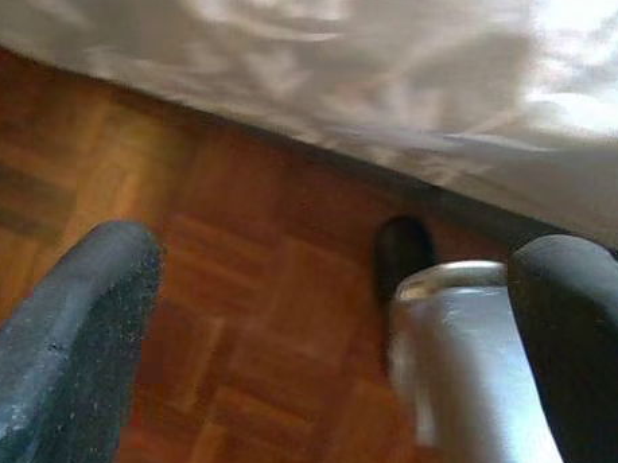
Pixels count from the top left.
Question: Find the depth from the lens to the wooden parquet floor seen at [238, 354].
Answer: ~69.3 centimeters

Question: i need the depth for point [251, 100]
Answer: ~30.3 centimeters

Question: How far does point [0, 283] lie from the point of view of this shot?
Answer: ~69.3 centimeters

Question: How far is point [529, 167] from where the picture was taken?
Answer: ~27.4 centimeters

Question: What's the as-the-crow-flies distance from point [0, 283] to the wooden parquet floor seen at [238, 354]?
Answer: ~32.5 centimeters

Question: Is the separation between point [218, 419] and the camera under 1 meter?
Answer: yes

